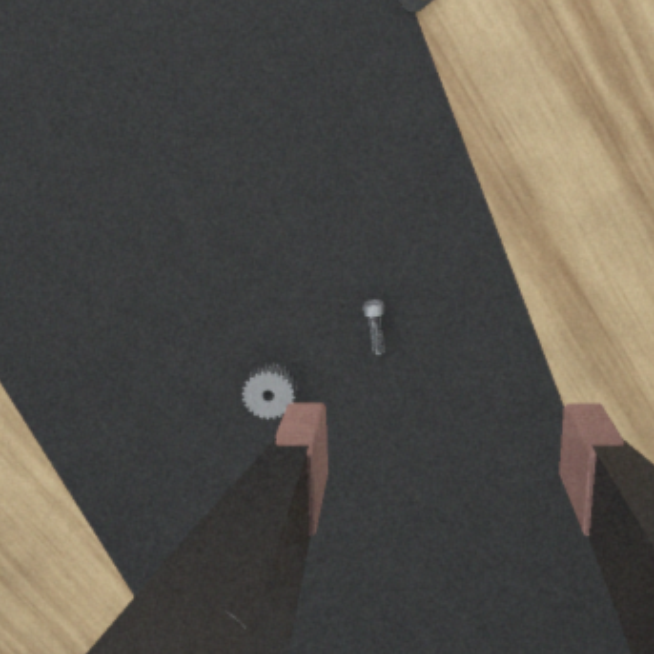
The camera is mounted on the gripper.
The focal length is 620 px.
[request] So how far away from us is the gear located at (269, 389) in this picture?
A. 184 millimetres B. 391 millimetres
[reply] B. 391 millimetres
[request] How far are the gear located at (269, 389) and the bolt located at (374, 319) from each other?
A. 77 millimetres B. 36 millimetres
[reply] A. 77 millimetres
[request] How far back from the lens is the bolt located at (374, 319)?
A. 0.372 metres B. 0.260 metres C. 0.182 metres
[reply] A. 0.372 metres
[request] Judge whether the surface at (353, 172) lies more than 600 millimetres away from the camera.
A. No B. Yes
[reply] A. No
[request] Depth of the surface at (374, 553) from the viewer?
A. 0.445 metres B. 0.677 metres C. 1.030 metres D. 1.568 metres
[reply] A. 0.445 metres
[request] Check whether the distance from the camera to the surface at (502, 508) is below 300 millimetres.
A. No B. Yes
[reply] A. No
